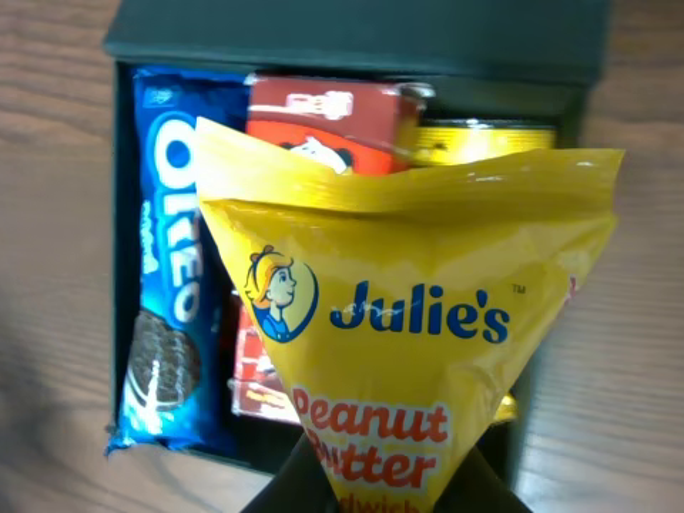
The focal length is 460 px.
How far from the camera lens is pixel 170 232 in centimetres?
20.3

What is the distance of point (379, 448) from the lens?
65mm

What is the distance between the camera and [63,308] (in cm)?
34.0

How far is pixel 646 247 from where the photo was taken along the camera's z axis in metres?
0.22

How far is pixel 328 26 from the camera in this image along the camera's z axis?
0.580 ft

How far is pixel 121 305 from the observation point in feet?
0.71

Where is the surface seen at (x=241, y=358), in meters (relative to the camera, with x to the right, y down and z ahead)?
(-0.042, 0.043, 0.199)

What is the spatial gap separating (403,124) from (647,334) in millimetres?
170

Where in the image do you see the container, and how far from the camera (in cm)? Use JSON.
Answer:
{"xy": [354, 34], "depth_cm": 17.3}

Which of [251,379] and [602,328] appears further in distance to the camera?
[602,328]

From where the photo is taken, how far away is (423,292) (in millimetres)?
73

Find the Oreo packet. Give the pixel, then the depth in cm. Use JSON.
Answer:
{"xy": [168, 308], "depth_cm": 20.6}

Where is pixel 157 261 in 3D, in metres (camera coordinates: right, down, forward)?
(-0.079, 0.002, 0.206)

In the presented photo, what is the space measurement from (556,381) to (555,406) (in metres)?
0.01

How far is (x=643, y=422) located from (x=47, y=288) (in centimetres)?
38.9

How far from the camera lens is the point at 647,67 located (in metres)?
0.21

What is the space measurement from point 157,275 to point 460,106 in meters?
0.15

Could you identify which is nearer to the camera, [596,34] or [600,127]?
[596,34]

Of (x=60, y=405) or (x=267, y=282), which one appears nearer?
(x=267, y=282)
